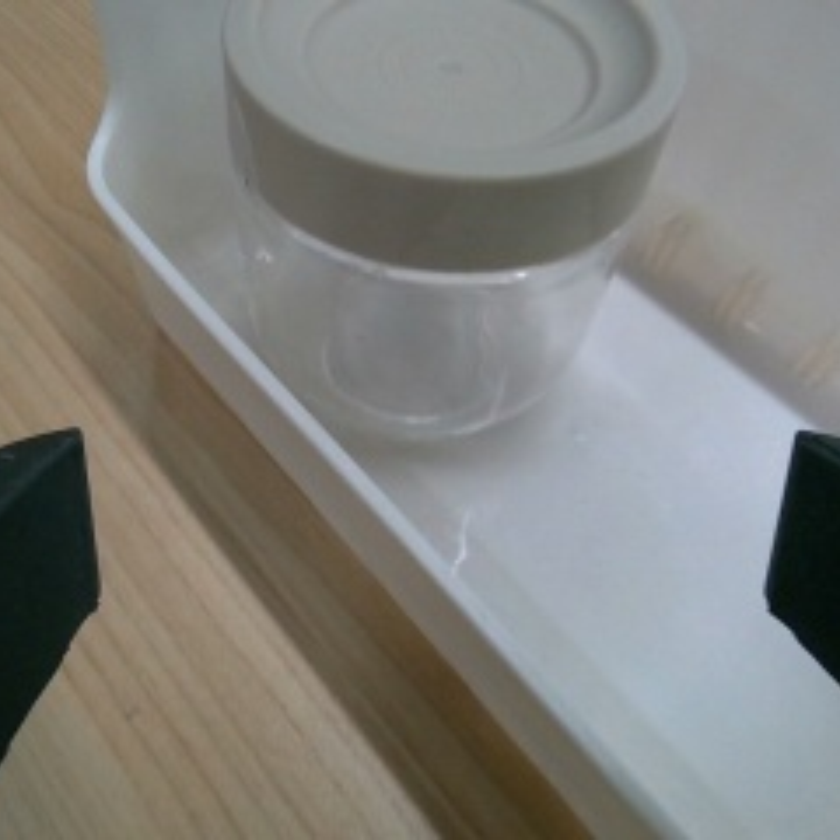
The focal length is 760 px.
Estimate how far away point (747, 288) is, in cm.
19.9
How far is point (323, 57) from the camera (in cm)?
12.8
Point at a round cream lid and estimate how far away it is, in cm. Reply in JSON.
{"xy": [449, 124], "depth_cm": 12.1}
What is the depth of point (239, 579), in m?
0.167
